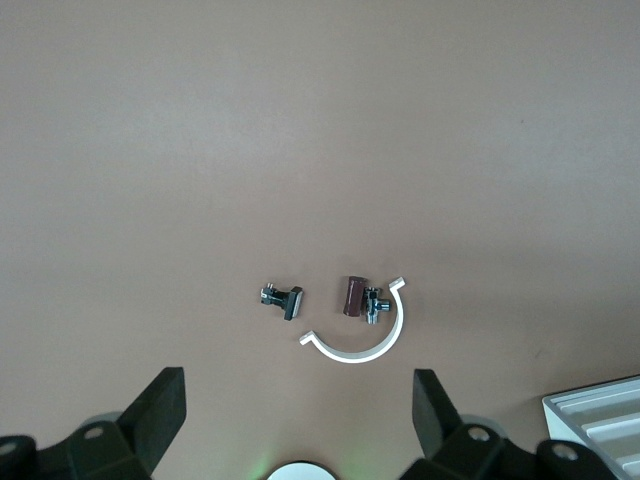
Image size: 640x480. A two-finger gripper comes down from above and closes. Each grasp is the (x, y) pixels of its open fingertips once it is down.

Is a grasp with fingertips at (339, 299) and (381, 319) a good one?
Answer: Yes

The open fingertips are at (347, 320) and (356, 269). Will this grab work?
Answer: Yes

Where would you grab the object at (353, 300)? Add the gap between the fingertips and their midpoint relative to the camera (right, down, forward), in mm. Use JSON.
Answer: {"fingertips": [[355, 320], [374, 280]], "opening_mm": 75, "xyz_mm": [70, 92, 640]}

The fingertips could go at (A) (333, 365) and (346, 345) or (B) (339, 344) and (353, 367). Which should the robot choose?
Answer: A

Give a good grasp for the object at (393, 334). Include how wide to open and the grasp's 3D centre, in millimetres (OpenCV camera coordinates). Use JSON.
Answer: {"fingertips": [[372, 339], [385, 356]], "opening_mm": 37, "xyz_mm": [94, 175, 653]}

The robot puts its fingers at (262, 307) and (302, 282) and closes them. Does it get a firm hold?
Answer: No

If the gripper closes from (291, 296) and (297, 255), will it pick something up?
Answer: No

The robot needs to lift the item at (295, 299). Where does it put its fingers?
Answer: [[257, 296], [303, 308]]

